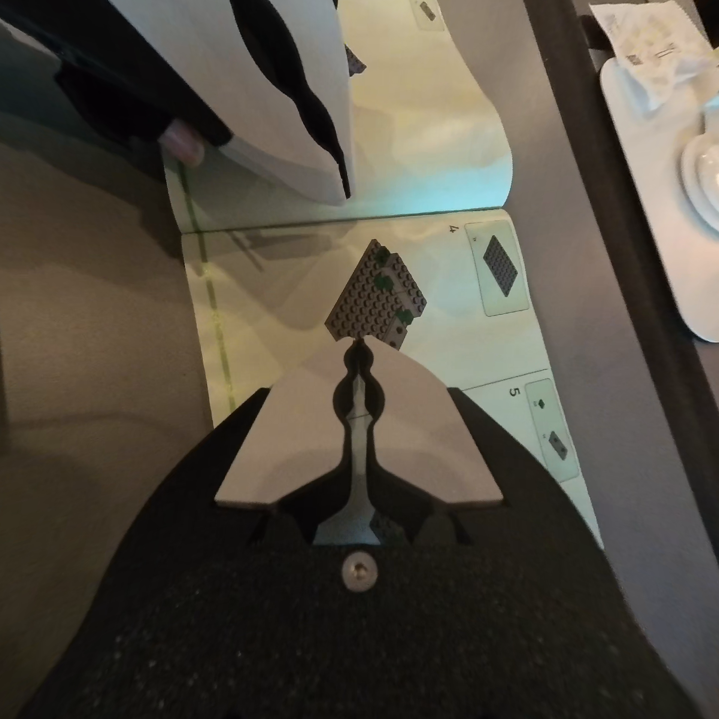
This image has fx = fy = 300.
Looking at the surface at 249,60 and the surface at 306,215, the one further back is the surface at 306,215.
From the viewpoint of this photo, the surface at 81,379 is 4.8 in away.
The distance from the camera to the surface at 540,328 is 6.9 in.
